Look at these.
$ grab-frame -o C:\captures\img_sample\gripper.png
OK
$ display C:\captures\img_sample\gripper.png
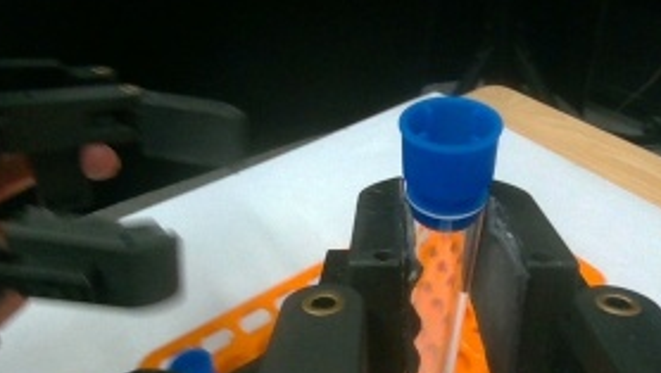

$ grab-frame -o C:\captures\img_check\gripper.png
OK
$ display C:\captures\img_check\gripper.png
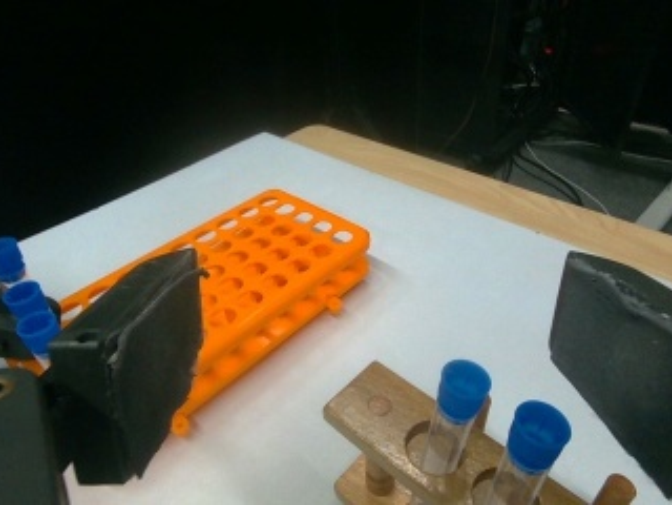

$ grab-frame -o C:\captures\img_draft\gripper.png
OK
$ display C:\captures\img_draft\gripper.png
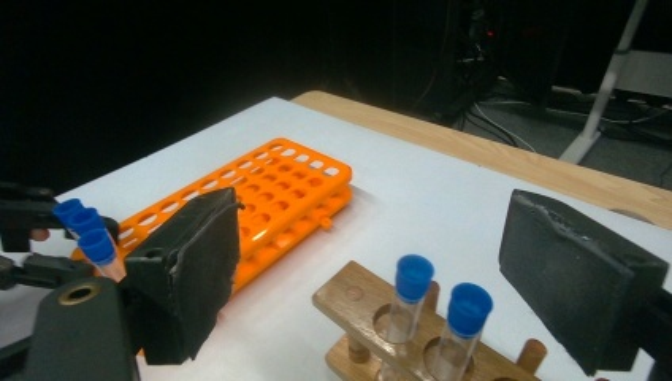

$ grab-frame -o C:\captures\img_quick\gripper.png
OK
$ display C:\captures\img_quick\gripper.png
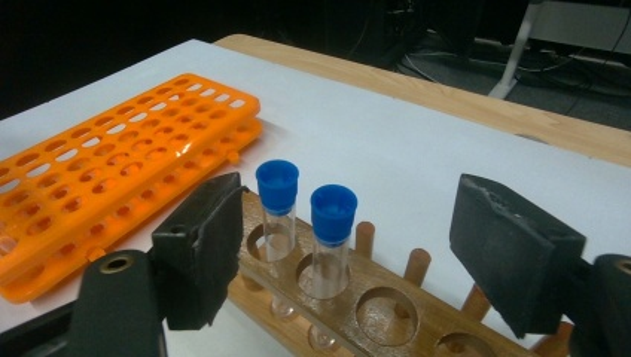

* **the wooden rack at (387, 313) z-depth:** 4.9 in
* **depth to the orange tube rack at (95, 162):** 10.3 in
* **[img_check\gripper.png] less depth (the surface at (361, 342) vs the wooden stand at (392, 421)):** the wooden stand at (392, 421)
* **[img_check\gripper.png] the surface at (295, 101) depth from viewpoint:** 63.0 in
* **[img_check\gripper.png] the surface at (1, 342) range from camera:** 9.4 in
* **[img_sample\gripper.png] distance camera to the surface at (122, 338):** 14.3 in
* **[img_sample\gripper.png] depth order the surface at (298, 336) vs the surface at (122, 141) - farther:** the surface at (122, 141)
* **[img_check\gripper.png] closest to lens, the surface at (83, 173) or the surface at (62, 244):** the surface at (62, 244)
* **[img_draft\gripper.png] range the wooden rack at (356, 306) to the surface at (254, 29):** 54.5 in
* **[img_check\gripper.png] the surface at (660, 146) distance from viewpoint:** 70.7 in
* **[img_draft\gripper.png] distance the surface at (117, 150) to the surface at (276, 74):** 29.3 in
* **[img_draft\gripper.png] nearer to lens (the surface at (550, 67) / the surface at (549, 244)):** the surface at (549, 244)
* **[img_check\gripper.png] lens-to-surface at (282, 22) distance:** 57.1 in
